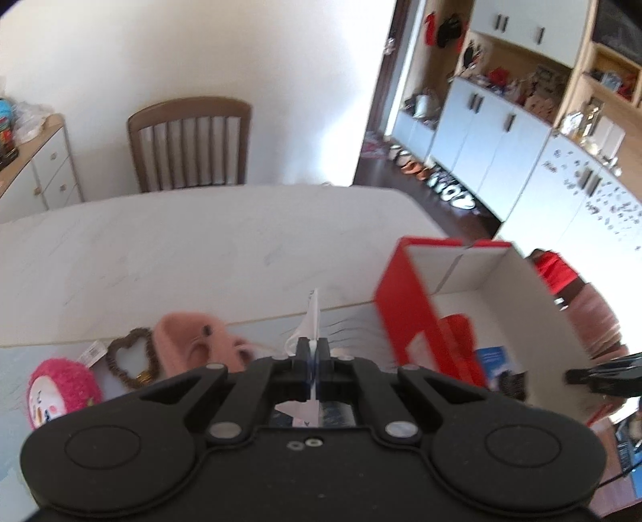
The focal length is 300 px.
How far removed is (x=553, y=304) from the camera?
0.285 metres

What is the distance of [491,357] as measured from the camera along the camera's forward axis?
12.04 inches

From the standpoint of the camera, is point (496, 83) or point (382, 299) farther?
point (496, 83)

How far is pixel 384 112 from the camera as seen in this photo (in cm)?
257.1

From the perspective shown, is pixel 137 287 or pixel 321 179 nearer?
pixel 137 287

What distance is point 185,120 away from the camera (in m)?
0.831

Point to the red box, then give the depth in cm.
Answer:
(409, 297), 27.9 cm

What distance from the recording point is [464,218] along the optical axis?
1.982m

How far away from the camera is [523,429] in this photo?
5.1 centimetres

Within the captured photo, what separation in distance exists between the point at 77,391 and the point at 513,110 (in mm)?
2188

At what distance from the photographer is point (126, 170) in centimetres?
92.1

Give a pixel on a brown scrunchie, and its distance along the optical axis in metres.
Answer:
(130,357), 0.262 metres

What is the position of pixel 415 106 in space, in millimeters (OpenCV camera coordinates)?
(896, -1509, 2287)

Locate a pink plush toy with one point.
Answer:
(60,389)

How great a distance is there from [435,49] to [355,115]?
1.884 m

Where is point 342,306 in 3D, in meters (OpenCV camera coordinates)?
(0.032, 0.039, 0.357)

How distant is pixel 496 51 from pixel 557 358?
2.465m

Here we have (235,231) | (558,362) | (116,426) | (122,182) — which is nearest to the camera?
(116,426)

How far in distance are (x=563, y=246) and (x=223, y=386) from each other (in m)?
1.871

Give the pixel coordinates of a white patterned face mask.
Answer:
(312,317)

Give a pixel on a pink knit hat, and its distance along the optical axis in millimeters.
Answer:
[193,342], 265 millimeters

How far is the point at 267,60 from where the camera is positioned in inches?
32.53

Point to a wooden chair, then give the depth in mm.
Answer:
(188, 144), 901 mm
